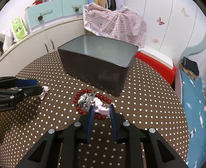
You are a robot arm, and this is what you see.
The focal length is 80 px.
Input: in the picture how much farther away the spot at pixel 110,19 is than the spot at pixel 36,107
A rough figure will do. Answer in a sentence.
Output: The spot at pixel 110,19 sits deeper in the scene than the spot at pixel 36,107, by 46 centimeters.
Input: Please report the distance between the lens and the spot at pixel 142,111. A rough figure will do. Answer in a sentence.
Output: The spot at pixel 142,111 appears at a camera distance of 14 centimeters.
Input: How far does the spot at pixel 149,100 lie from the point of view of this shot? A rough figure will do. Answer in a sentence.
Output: The depth of the spot at pixel 149,100 is 15 centimeters.
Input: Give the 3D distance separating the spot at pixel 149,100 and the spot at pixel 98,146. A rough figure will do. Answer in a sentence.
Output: The Euclidean distance from the spot at pixel 149,100 to the spot at pixel 98,146 measures 13 centimeters.
